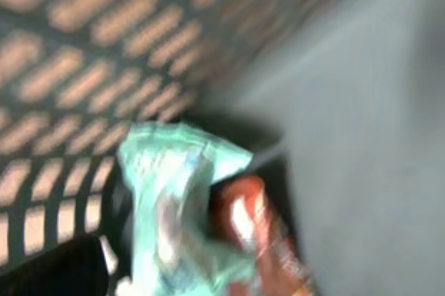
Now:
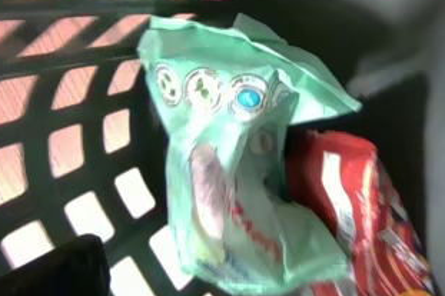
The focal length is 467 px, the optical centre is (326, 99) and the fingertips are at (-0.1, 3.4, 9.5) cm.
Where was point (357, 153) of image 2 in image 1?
[253, 189]
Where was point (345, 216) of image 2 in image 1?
[249, 235]
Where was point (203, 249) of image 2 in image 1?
[162, 269]
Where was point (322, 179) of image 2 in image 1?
[232, 216]
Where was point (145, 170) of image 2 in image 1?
[110, 236]
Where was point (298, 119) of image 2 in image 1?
[215, 180]
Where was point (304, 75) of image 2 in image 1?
[219, 147]
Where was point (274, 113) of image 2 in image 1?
[203, 171]
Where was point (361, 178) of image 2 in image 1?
[257, 205]
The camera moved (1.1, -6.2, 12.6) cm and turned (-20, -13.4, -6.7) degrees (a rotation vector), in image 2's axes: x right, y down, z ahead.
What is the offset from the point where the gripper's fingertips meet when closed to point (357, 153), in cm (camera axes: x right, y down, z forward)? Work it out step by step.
Match in image 1: (253, 189)
Lens distortion: small
With the camera's turn undone = (253, 189) rotated by (20, 13.4, 6.7) degrees = (364, 21)
Shift in y = 21 - 153 = -132 px
Pixels from centre = 21 - 99 = -78 px
Depth = (focal length × move down - pixels from centre × move ahead) / shift = (467 × (-6.2) - (-78) × 12.6) / (-132) = (-2895.4 - (-982.8)) / (-132) = -1912.6 / (-132) = 14.5 cm
Right of the camera = (x - centre x) × depth / focal length = (357 - 326) × 14.5 / 467 = 1.0 cm
Down from the camera = (y - centre y) × depth / focal length = (153 - 99) × 14.5 / 467 = 1.7 cm
Offset = (right, down, depth) - fingertips = (1.0, 1.7, 14.5) - (-0.1, 3.4, 9.5) = (1.1, -1.7, 5.0) cm
Between the fingers? no
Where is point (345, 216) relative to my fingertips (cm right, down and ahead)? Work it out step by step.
Match in image 1: (249, 235)
Lens distortion: small
With the camera's turn undone = (249, 235) rotated by (20, 13.4, 6.7) degrees = (355, 64)
Shift in y = 64 - 216 = -152 px
Pixels from centre = 64 - 99 = -35 px
Depth = (focal length × move down - pixels from centre × move ahead) / shift = (467 × (-6.2) - (-35) × 12.6) / (-152) = (-2895.4 - (-441)) / (-152) = -2454.4 / (-152) = 16.1 cm
Right of the camera = (x - centre x) × depth / focal length = (345 - 326) × 16.1 / 467 = 0.7 cm
Down from the camera = (y - centre y) × depth / focal length = (216 - 99) × 16.1 / 467 = 4.0 cm
Offset = (right, down, depth) - fingertips = (0.7, 4.0, 16.1) - (-0.1, 3.4, 9.5) = (0.8, 0.6, 6.6) cm
Between the fingers? no
